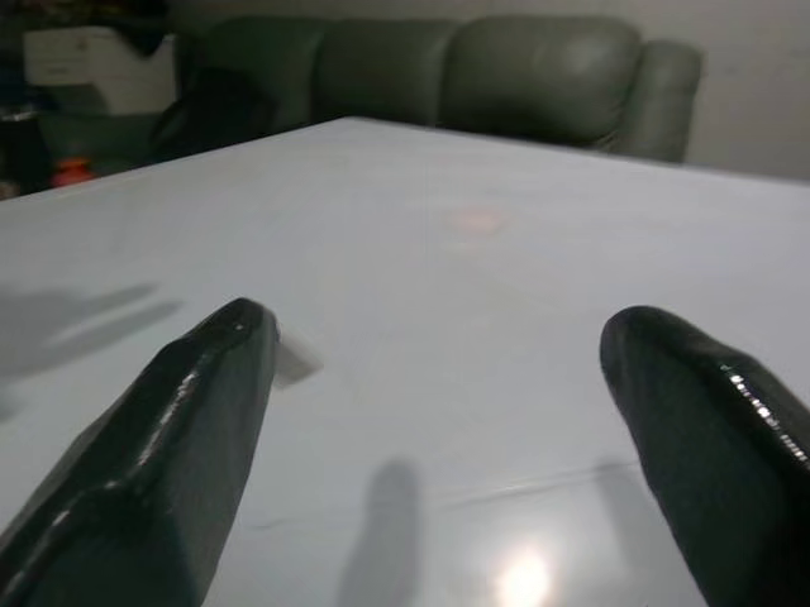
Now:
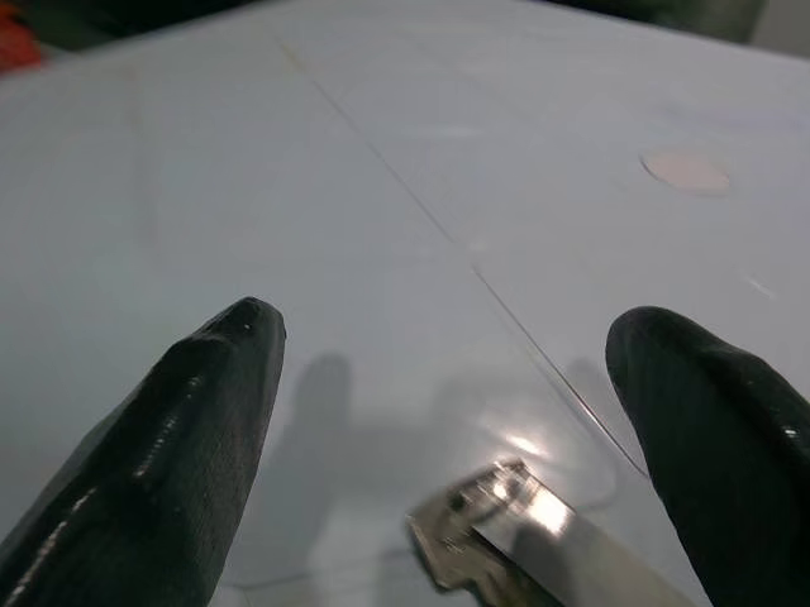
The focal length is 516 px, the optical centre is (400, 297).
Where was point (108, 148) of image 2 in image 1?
[129, 218]
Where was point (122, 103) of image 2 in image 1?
[142, 197]
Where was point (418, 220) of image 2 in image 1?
[302, 247]
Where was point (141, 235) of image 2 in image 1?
[138, 254]
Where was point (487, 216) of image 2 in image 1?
[347, 245]
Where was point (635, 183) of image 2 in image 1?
[460, 230]
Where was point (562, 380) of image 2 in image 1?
[348, 308]
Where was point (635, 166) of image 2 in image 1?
[467, 222]
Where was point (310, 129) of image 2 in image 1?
[256, 208]
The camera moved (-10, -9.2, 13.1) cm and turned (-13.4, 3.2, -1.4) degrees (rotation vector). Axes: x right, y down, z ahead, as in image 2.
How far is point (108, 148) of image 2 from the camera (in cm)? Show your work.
Match in image 1: (129, 218)
Lens distortion: small
With the camera's turn undone = (129, 218) rotated by (13.4, -3.2, 1.4) degrees = (74, 74)
Disparity in y = 74 - 148 = -74 px
Pixels from centre = 74 - 297 = -223 px
Depth = (focal length · move down - pixels from centre · move ahead) / disparity = (516 · (-9.2) - (-223) · 13.1) / (-74) = (-4747.2 - (-2921.3)) / (-74) = -1825.9 / (-74) = 24.7 cm
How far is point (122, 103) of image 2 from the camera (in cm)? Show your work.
Match in image 1: (142, 197)
Lens distortion: small
With the camera's turn undone = (142, 197) rotated by (13.4, -3.2, 1.4) degrees = (86, 50)
Disparity in y = 50 - 103 = -53 px
Pixels from centre = 50 - 297 = -247 px
Depth = (focal length · move down - pixels from centre · move ahead) / disparity = (516 · (-9.2) - (-247) · 13.1) / (-53) = (-4747.2 - (-3235.7)) / (-53) = -1511.5 / (-53) = 28.5 cm
